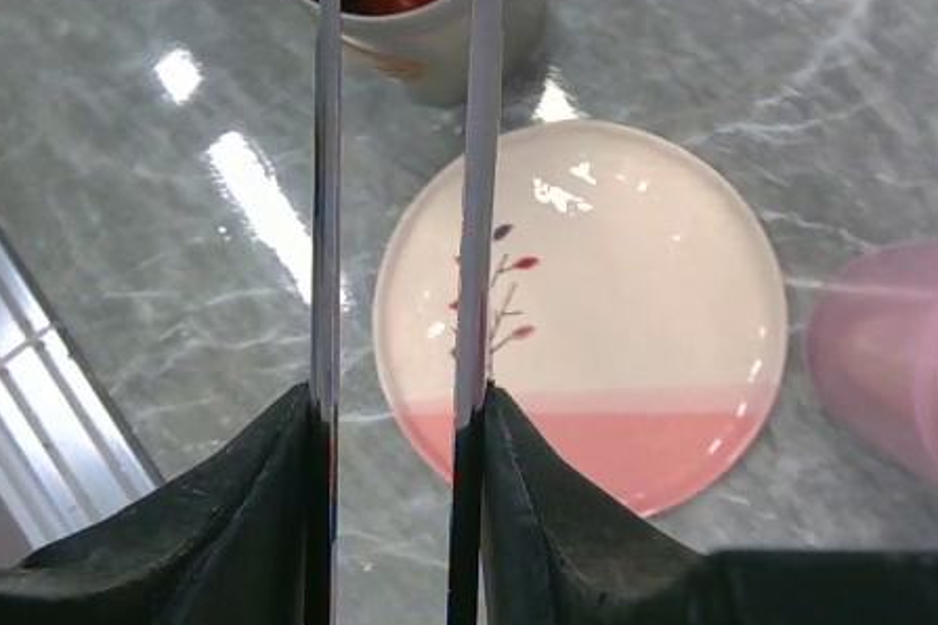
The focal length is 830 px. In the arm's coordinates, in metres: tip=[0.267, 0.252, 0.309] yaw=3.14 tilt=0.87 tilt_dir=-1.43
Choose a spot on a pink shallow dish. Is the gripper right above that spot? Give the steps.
Pink shallow dish: at (636, 292)
Spot straight below the gripper: (516, 323)
Gap right in the image ≈ 0.062 m
Gap up in the image ≈ 0.016 m
Image right, in the arm's axes = (cos(yaw), sin(yaw)) = (cos(3.14), sin(3.14)) = (-1.000, 0.002)
Image up, in the arm's axes = (-sin(yaw), cos(yaw)) = (-0.002, -1.000)
Move = gap right * image right + gap up * image up = 0.062 * (-1.000, 0.002) + 0.016 * (-0.002, -1.000) = (-0.062, -0.016) m
New position = tip + move = (0.267, 0.252) + (-0.062, -0.016) = (0.205, 0.236) m
Distance to move = sqrt((-0.062)^2 + (-0.016)^2) = 0.064 m
Lined up (within 0.02 m)? 0.064 >= 0.02, so no
